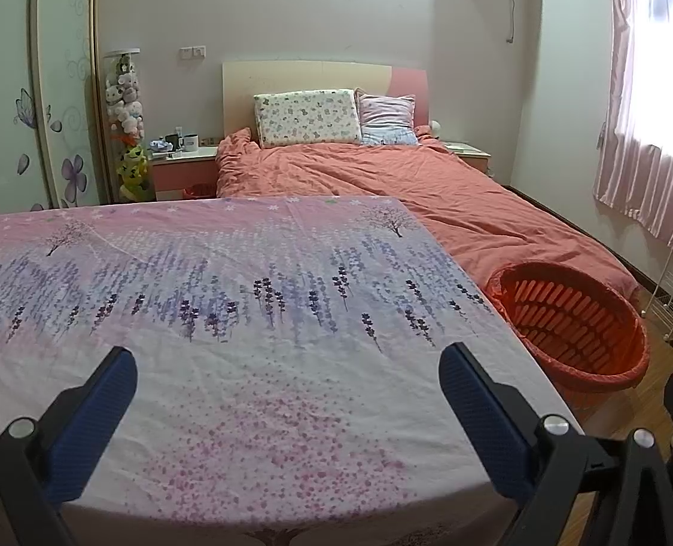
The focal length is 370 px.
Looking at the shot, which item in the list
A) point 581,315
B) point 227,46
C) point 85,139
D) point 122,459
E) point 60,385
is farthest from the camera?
point 227,46

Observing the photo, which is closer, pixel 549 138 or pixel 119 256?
pixel 119 256

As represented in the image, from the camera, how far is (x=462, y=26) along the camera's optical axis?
7.668ft

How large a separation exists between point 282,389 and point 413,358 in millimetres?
129

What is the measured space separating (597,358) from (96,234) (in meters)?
0.870

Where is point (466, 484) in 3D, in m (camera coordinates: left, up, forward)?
(-0.101, -0.157, 0.229)

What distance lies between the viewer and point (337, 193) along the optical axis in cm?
148.9

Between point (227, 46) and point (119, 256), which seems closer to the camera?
point (119, 256)

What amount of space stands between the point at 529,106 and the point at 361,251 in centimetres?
319.5

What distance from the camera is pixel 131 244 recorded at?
0.495 meters

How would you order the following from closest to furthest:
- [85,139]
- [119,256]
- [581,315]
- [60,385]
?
[60,385] → [119,256] → [581,315] → [85,139]

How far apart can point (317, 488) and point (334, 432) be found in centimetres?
5.2

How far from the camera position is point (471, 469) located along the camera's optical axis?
239 mm

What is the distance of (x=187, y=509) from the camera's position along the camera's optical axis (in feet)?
0.632

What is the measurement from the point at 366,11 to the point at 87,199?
228.5cm

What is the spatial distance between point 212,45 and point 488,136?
237.4 cm

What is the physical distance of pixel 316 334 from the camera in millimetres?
367

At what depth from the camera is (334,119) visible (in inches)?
87.18

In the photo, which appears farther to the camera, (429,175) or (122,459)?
(429,175)

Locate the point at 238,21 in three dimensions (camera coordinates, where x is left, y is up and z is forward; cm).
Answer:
(60.3, 166.0, 194.9)

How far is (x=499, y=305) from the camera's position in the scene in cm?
43.7

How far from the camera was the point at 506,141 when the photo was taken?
2.986 metres

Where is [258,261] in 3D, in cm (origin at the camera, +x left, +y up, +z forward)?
(10.3, 1.4, 47.9)
